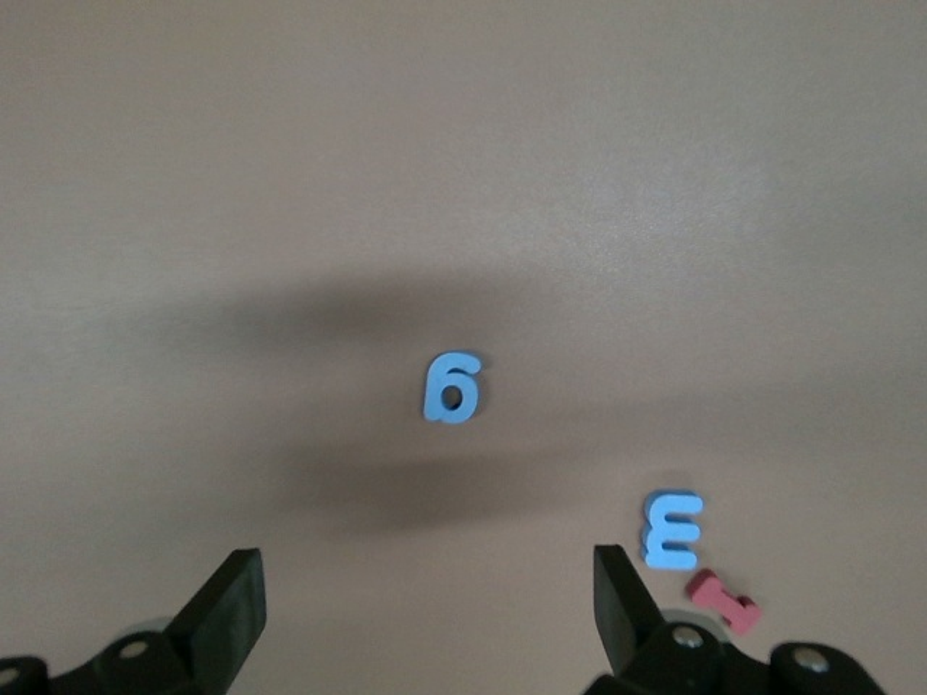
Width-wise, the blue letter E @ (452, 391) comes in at 1.0 inches.
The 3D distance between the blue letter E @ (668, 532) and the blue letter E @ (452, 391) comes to 4.8 inches.
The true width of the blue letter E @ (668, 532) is 1.0 inches.
